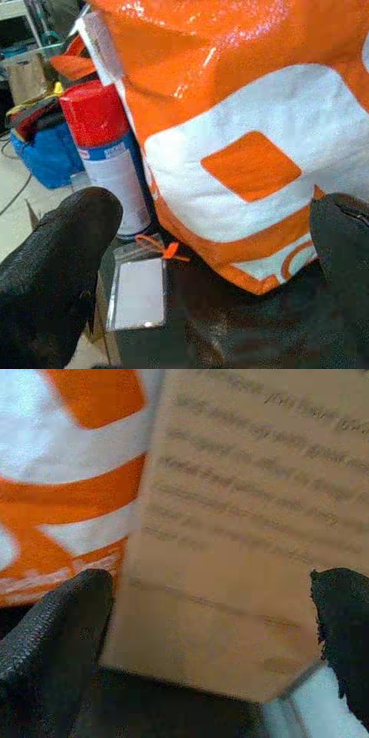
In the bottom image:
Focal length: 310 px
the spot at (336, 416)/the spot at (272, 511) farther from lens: The spot at (272, 511)
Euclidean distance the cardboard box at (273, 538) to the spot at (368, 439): 6.7 centimetres
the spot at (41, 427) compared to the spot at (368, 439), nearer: The spot at (368, 439)
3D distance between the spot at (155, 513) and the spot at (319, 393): 10.1 centimetres
